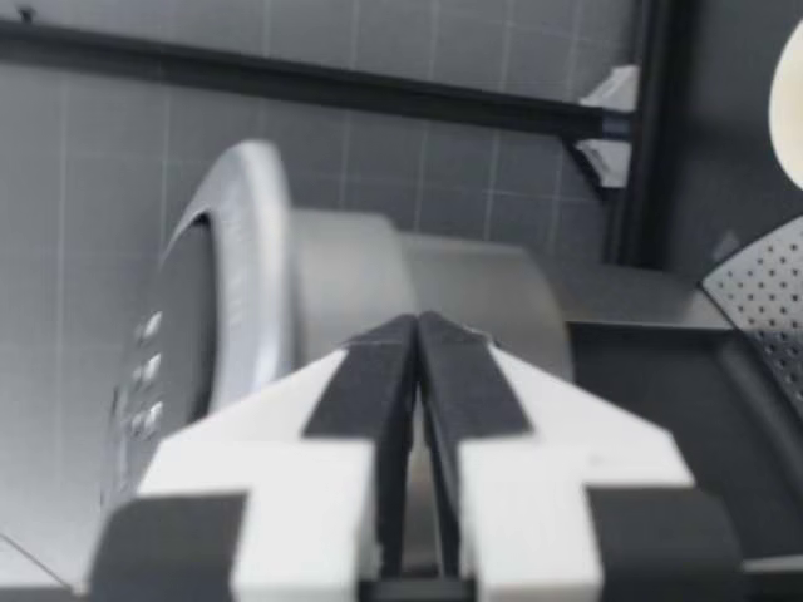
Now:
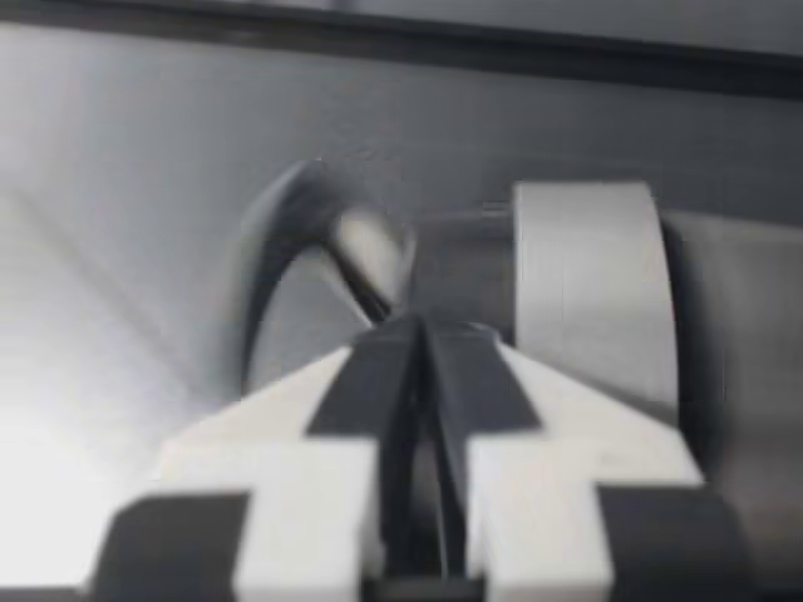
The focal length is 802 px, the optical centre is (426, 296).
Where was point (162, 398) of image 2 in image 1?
out of view
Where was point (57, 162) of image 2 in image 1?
out of view
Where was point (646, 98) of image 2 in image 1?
[317, 128]
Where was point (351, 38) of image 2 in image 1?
[23, 70]
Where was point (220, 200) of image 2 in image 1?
out of view
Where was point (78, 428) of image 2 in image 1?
out of view
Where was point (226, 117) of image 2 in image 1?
out of view
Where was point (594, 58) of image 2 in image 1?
[267, 93]
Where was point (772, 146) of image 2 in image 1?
[425, 167]
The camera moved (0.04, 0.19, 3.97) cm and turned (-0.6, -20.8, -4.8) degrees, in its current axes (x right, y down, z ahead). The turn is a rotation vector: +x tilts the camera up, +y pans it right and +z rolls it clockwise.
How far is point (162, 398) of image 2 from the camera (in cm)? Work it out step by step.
Same point in image 1: out of view, so can't triangulate
Depth ≈ 43.3 cm
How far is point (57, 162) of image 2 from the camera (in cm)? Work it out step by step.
Same point in image 1: out of view, so can't triangulate
Depth ≈ 40.3 cm
